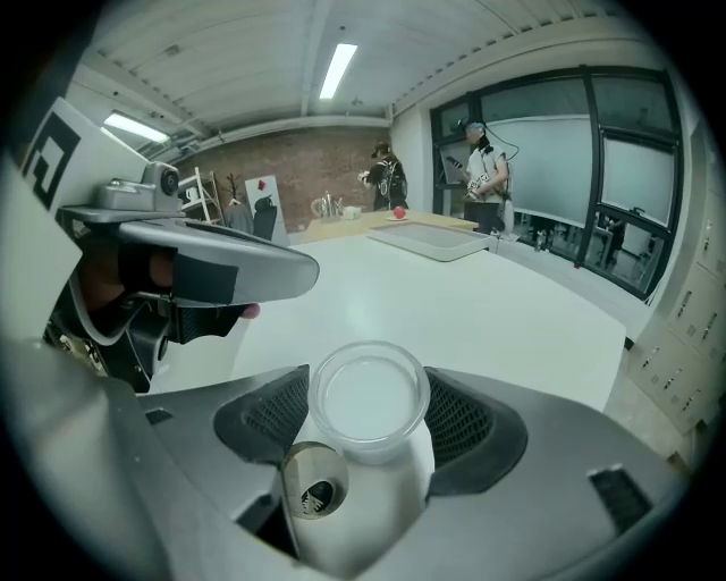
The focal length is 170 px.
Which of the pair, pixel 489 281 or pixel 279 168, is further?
pixel 279 168

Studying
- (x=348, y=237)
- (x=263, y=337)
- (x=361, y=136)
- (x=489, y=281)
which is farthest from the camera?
(x=361, y=136)

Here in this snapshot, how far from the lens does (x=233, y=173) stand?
98.20 inches

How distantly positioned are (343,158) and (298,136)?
99.4 centimetres

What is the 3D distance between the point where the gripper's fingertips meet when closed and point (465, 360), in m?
0.13

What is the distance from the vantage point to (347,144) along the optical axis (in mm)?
2965

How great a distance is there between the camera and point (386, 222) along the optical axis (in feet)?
3.21

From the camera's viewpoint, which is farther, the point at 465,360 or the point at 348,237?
the point at 348,237

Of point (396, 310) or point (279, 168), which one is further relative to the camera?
point (279, 168)

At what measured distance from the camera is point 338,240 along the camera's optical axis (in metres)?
0.68

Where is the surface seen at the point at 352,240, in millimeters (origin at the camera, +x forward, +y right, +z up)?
(659, -43, 177)

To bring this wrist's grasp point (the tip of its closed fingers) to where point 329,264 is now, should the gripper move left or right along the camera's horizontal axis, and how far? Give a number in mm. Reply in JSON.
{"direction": "left", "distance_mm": 81}

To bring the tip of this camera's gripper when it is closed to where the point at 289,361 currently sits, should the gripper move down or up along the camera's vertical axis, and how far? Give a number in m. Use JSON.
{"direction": "down", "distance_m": 0.035}

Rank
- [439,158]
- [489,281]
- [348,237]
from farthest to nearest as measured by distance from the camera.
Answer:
[439,158], [348,237], [489,281]

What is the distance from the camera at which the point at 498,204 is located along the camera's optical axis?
3.979 ft

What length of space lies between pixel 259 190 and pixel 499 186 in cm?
323.8

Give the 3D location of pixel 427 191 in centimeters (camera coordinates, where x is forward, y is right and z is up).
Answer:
(286.5, 119.4, 175.7)

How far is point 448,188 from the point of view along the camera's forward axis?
2.68 m

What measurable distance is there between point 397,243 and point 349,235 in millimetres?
297

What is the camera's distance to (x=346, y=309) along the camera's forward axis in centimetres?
26.2

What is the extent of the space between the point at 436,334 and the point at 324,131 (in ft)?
13.44

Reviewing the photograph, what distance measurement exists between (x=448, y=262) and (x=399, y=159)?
3859mm

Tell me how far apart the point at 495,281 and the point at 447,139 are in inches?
130.19

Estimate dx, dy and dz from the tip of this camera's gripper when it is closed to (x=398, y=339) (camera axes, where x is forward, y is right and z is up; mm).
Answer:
(91, 50, -12)

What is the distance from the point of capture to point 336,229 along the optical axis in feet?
3.01

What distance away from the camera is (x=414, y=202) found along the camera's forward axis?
3171 millimetres

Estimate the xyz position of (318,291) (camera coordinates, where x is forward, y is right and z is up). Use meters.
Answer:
(0.321, -0.086, -0.011)
